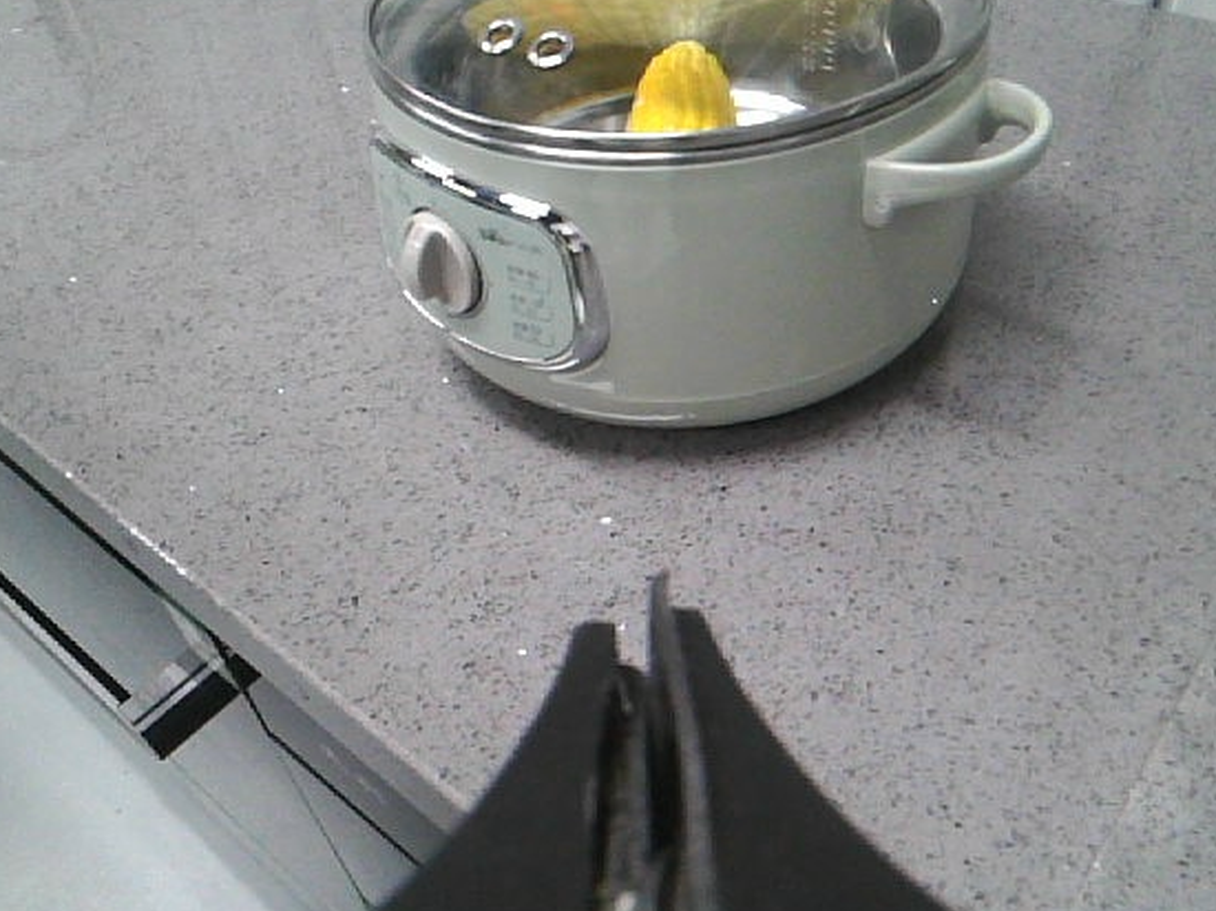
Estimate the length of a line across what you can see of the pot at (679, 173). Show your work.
Physical size ≈ 22.9 cm
Edge pixels: (374, 162), (1035, 162)
Size in pixels = 1035 - 374 = 661 px
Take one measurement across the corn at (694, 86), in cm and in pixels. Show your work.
Physical size ≈ 3.9 cm
Edge pixels: (640, 86), (728, 86)
Size in pixels = 728 - 640 = 88 px
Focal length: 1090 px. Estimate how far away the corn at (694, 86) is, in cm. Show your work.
Depth = focal length × physical size / size in pixels = 1090 × 3.9 / 88 = 48.3 cm
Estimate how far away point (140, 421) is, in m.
0.472
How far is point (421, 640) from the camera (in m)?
0.377
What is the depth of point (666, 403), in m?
0.401
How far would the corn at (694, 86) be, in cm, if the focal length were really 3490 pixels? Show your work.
Depth = focal length × physical size / size in pixels = 3490 × 3.9 / 88 = 154.7 cm
